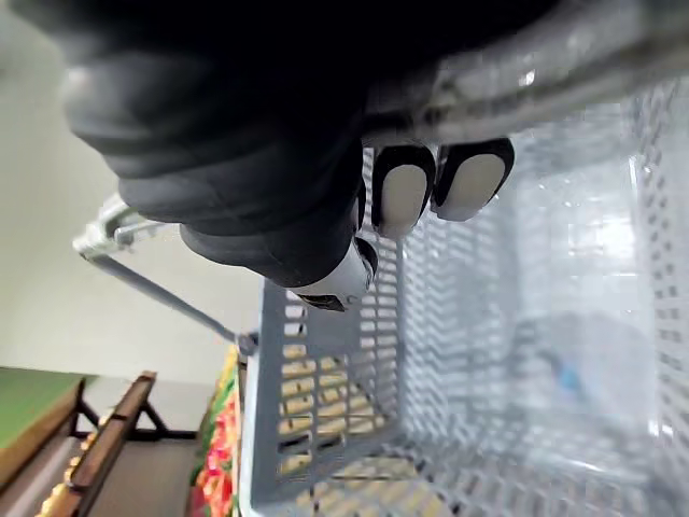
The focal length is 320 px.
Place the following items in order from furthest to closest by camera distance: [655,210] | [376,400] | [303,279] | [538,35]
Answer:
1. [376,400]
2. [655,210]
3. [303,279]
4. [538,35]

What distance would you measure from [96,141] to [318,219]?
3.9cm

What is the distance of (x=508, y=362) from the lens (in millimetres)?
283

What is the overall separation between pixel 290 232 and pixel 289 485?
0.803 ft

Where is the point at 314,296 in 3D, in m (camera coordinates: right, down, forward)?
(-0.007, 0.010, 0.115)

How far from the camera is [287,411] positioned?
25.7 centimetres

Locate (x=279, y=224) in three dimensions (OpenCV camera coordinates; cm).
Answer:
(-1.2, -0.9, 6.7)

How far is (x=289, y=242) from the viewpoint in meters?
0.073

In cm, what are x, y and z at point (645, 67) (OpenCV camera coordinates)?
(4.5, -2.9, 4.6)

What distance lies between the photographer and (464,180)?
0.318 ft

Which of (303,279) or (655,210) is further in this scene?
(655,210)

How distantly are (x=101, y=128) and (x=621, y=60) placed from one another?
0.248ft

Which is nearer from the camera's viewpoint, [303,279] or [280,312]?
[303,279]

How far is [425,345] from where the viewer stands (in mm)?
333

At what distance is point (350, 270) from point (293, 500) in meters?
0.221

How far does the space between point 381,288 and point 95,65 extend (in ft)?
1.015

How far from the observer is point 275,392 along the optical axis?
24.7 cm

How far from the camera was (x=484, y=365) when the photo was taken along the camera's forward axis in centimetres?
29.5

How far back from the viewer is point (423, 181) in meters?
0.095

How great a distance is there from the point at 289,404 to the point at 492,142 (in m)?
0.235

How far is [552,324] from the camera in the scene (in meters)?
0.265

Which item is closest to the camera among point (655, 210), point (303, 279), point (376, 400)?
point (303, 279)

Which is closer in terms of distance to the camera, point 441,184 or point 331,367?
point 441,184
